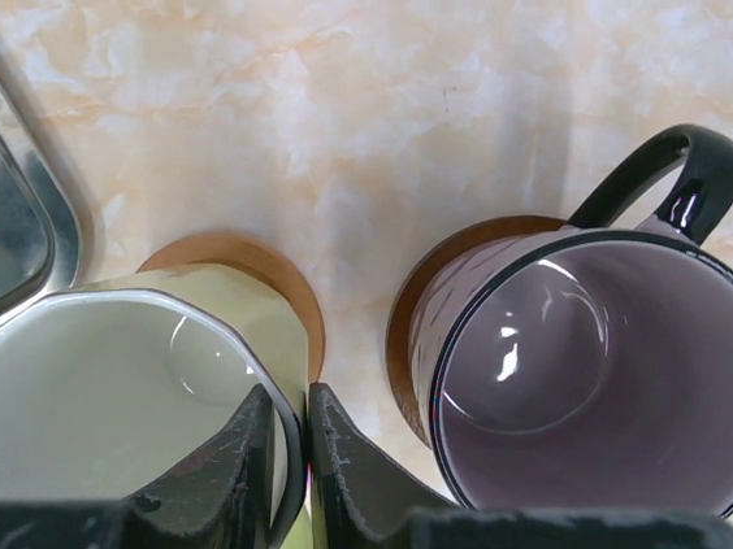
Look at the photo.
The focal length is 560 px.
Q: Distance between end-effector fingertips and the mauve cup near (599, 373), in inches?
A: 5.5 inches from the fingertips.
